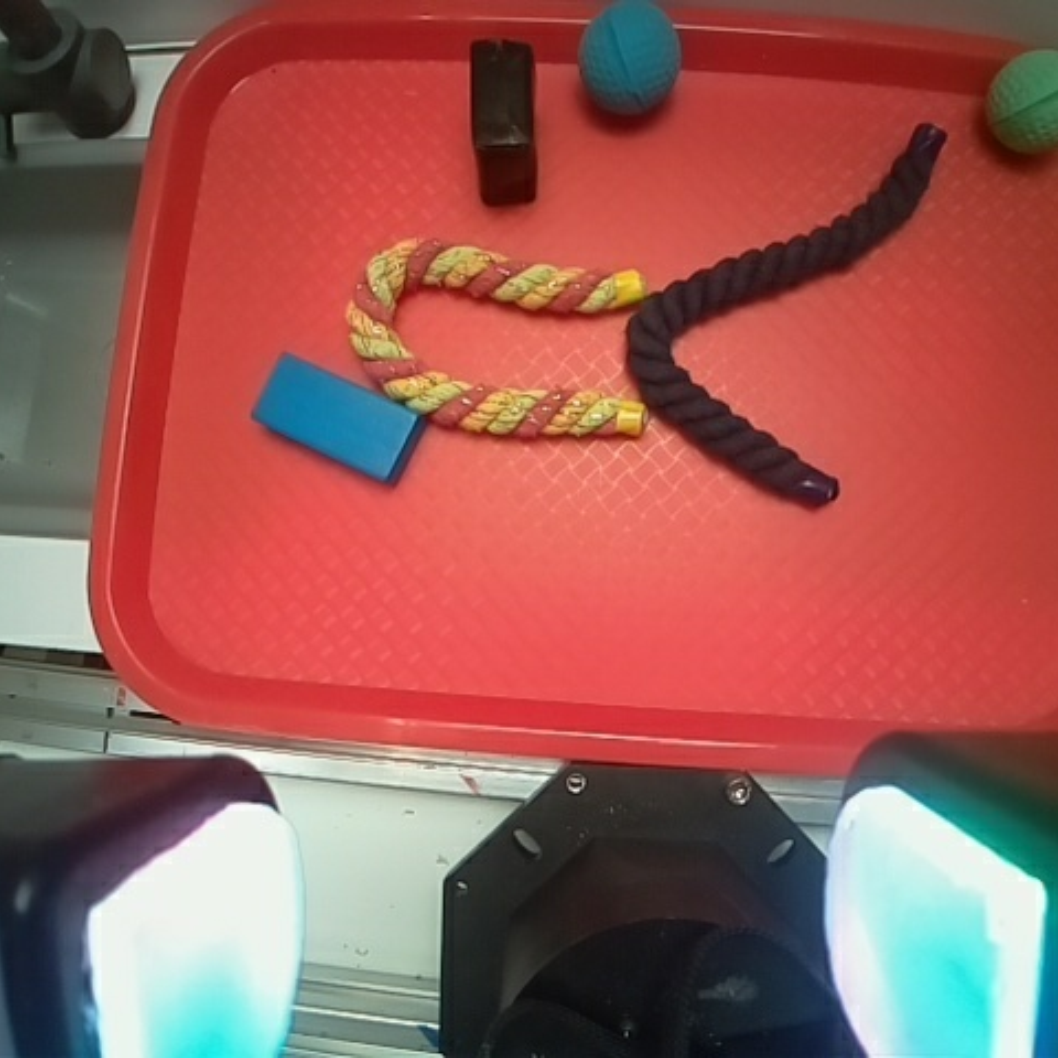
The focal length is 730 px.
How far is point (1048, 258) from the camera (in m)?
0.29
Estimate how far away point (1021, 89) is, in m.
0.27
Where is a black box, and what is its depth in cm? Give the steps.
Location: (505, 122)
Edges: (473, 123), (534, 122)
Apparent size = √((534 - 473)² + (123 - 122)²) = 61 px
Real size ≈ 2.3 cm
Distance from the camera = focal length · real size / apparent size = 730 · 2.3 / 61 = 27.5 cm
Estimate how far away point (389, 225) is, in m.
0.30
